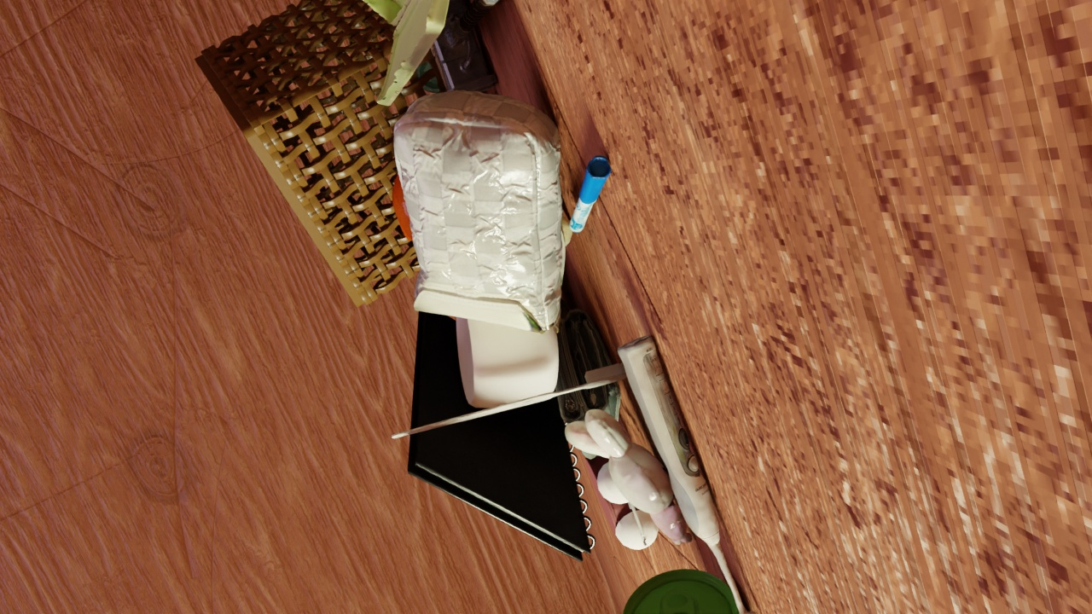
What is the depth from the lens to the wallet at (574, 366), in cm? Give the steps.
Opposite edges: (582, 310), (582, 421)
True span parallel to the image plane: about 9.8 cm
Span in the image = 421 - 310 = 111 px
Focal length: about 780 px
Depth = focal length * true span / span in the image = 780 * 9.8 / 111 = 68.9 cm
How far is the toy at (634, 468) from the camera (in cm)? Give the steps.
Opposite edges: (567, 424), (689, 541)
True span parallel to the image plane: about 12.8 cm
Span in the image = sqrt((689 - 567)^2 + (541 - 424)^2) = 169 px
Depth = focal length * true span / span in the image = 780 * 12.8 / 169 = 59.1 cm
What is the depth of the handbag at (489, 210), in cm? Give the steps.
Opposite edges: (479, 92), (479, 320)
True span parallel to the image plane: about 15.9 cm
Span in the image = 320 - 92 = 228 px
Depth = focal length * true span / span in the image = 780 * 15.9 / 228 = 54.4 cm
